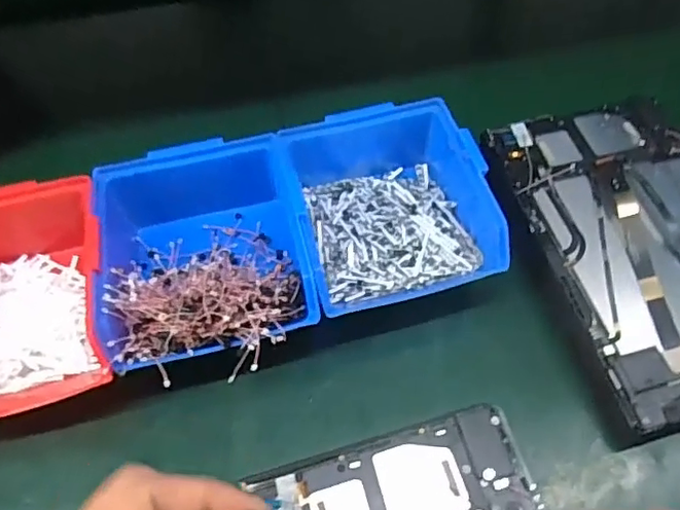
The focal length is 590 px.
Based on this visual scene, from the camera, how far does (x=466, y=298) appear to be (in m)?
0.395

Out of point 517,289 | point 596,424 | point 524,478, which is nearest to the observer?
point 524,478

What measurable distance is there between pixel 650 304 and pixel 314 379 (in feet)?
0.715

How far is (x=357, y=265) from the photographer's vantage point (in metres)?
0.402

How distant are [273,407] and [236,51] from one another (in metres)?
0.520

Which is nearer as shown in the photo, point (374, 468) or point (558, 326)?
point (374, 468)

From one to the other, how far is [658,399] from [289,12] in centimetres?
62.3

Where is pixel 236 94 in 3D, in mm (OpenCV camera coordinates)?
(-132, -205, 764)

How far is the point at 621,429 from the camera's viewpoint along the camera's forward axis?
33.1cm

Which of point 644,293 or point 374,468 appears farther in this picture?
point 644,293

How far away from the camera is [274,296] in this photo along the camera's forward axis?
35.1cm

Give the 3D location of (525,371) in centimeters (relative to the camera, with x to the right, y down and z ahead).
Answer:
(11.9, 7.5, 37.3)

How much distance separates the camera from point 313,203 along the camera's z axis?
0.436 meters

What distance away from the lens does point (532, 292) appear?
390mm

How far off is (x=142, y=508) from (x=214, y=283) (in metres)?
0.159

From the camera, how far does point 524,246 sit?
394 millimetres

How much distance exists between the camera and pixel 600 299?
0.364 m

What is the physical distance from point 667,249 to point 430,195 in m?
0.164

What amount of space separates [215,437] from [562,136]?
0.327 meters

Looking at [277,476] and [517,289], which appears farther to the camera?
[517,289]

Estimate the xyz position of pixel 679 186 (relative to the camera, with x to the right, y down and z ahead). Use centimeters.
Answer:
(24.4, -4.9, 40.9)

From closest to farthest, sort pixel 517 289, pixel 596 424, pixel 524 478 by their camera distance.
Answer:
1. pixel 524 478
2. pixel 596 424
3. pixel 517 289

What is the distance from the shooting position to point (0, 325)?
15.46 inches
